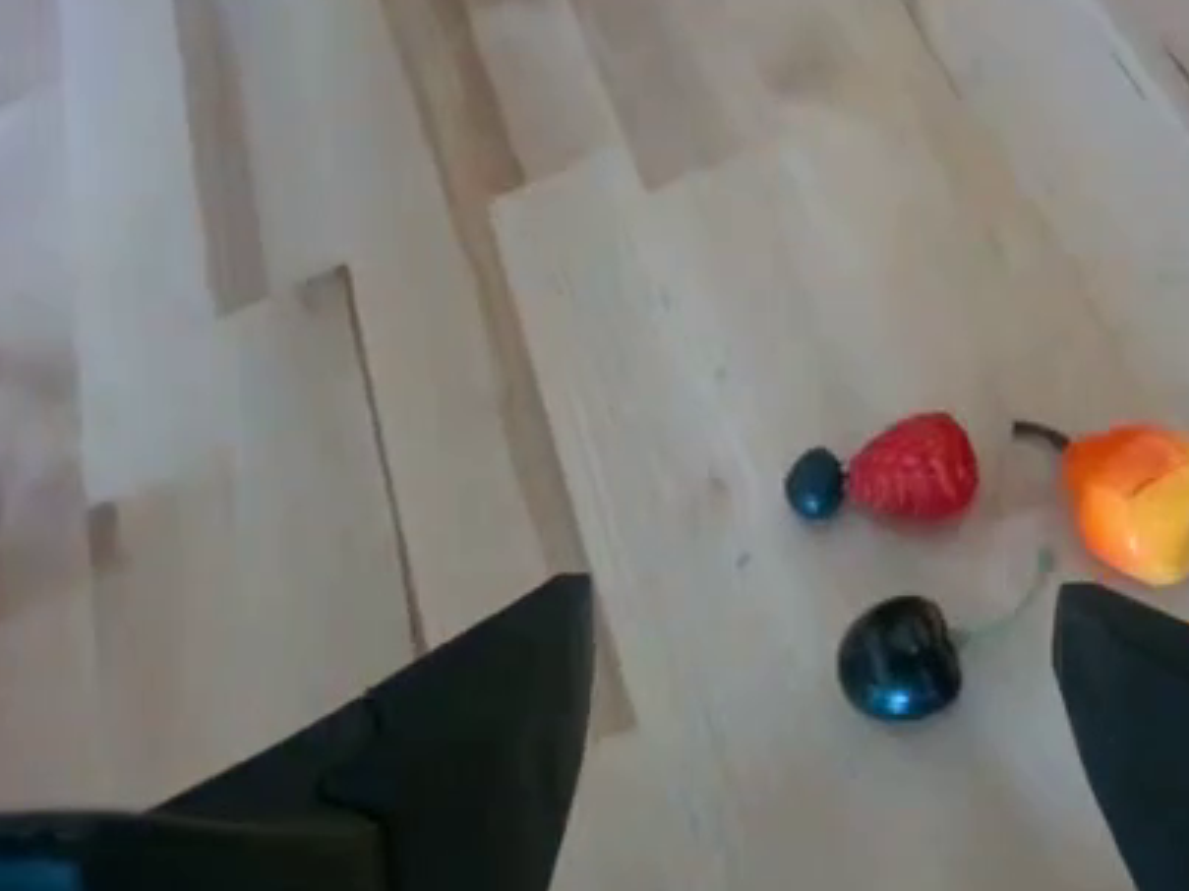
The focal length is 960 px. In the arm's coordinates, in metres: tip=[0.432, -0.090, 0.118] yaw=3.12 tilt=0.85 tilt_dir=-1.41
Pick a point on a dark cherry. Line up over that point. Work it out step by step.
Dark cherry: at (901, 659)
Going straight down, the gripper lands at: (890, 767)
Error right in the picture ≈ 0.005 m
Error up in the picture ≈ 0.017 m
Picture right, in the arm's axes = (cos(yaw), sin(yaw)) = (cos(3.12), sin(3.12)) = (-1.000, 0.022)
Picture up, in the arm's axes = (-sin(yaw), cos(yaw)) = (-0.022, -1.000)
Move = error right · picture right + error up · picture up = 0.005 · (-1.000, 0.022) + 0.017 · (-0.022, -1.000) = (-0.005, -0.017) m
New position = tip + move = (0.432, -0.090) + (-0.005, -0.017) = (0.427, -0.107) m
Length of the move = √((-0.005)² + (-0.017)²) = 0.018 m
Lined up to begin with (within 0.02 m)? 0.018 < 0.02, so yes
